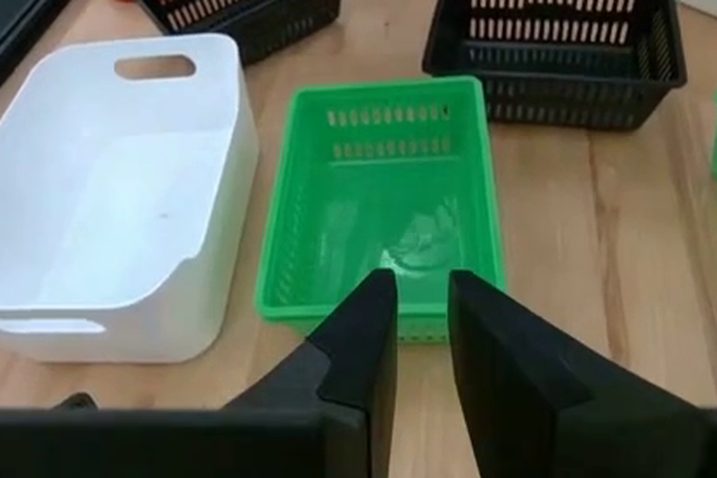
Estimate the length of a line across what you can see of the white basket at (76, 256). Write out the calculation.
Actual size ≈ 20.7 cm
Opposite edges: (50, 360), (118, 42)
Size in pixels = √((118 − 50)² + (360 − 42)²) = 325 px
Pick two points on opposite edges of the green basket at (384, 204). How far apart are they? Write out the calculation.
Actual size ≈ 11.5 cm
Opposite edges: (270, 209), (496, 209)
Size in pixels = 496 − 270 = 226 px
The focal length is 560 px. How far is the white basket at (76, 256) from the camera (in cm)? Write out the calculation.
Distance = focal length × actual size / size in pixels = 560 × 20.7 / 325 = 35.7 cm
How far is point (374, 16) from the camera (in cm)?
49.6
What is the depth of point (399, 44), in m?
0.469
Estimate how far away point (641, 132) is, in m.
0.379
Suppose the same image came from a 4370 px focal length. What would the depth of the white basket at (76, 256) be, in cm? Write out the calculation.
Distance = focal length × actual size / size in pixels = 4370 × 20.7 / 325 = 278.3 cm
